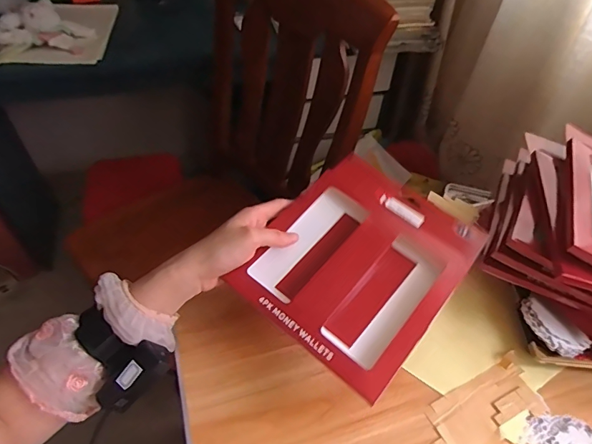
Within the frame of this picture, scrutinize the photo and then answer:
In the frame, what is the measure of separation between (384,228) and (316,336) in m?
0.14

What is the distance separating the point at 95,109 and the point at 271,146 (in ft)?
1.57

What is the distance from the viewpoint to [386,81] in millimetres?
1210

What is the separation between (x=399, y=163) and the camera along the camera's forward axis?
52.86 inches

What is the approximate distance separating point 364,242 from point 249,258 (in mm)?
124

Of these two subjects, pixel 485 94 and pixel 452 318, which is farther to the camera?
pixel 485 94

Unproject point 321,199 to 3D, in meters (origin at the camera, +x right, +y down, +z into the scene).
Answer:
(0.030, -0.026, 0.499)

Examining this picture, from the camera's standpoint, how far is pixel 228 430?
42.5cm

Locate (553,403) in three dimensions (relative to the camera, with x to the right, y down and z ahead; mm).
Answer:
(278, 196, 466)

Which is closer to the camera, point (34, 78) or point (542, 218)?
point (542, 218)

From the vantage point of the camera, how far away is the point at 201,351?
476 millimetres

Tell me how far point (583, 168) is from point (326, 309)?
1.125 ft

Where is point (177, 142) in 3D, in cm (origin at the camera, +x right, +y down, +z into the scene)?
(-39.7, -26.6, 144.0)

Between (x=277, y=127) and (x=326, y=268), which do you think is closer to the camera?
(x=326, y=268)

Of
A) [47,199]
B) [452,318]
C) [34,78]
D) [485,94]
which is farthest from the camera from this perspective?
[47,199]

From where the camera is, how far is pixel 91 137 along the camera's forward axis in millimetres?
1243

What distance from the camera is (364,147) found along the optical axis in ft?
4.33

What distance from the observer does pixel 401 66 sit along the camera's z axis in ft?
4.38

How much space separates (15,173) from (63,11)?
570mm

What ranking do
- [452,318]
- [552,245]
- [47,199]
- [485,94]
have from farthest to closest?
1. [47,199]
2. [485,94]
3. [452,318]
4. [552,245]

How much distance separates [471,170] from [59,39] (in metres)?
1.10

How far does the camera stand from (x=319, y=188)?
50.7 cm

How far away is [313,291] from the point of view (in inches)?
17.09
